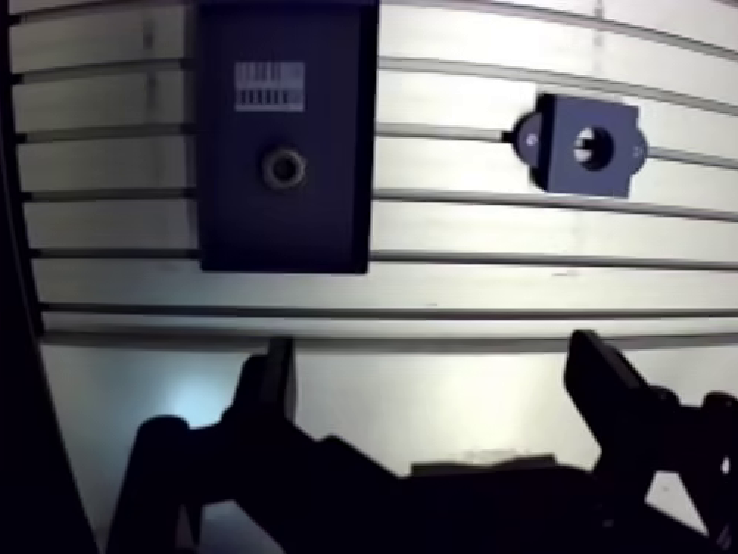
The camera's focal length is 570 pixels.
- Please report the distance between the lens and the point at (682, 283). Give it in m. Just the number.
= 0.482
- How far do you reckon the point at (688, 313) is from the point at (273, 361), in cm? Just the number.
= 49.2
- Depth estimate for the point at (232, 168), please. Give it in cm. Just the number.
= 40.8
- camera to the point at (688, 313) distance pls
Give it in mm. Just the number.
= 499
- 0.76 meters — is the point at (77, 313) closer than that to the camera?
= yep
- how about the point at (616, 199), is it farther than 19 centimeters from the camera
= yep
